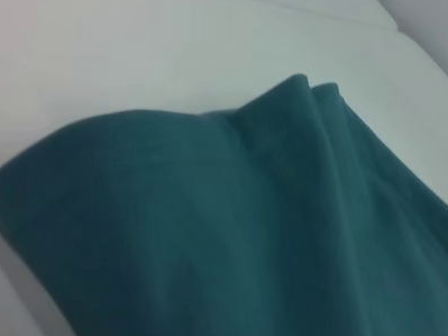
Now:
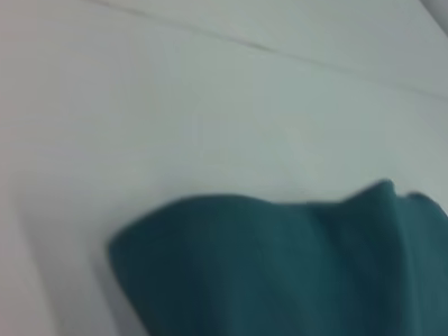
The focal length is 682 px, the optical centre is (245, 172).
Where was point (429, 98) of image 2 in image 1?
[313, 15]
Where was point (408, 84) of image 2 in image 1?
[287, 1]
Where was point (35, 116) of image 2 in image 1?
out of view
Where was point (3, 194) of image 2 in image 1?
out of view
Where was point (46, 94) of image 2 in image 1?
out of view
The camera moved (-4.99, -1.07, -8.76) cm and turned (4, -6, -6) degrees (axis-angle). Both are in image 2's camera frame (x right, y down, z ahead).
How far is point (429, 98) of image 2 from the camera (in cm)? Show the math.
Same point in image 1: (313, 15)
Lens distortion: small
Corrected for the turn = (313, 15) rotated by (-4, 6, 6) degrees = (398, 74)
Disparity in x = 398 - 429 = -31 px
Pixels from centre = 398 - 245 = 153 px
Depth = (focal length * move right - pixels from centre * move ahead) / disparity = (682 * (-4.99) - 153 * (-8.76)) / (-31) = (-3403.18 - (-1340.28)) / (-31) = -2062.9 / (-31) = 66.5 cm
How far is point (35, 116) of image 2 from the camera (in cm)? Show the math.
Same point in image 1: out of view, so can't triangulate
Depth by eye: about 29.8 cm
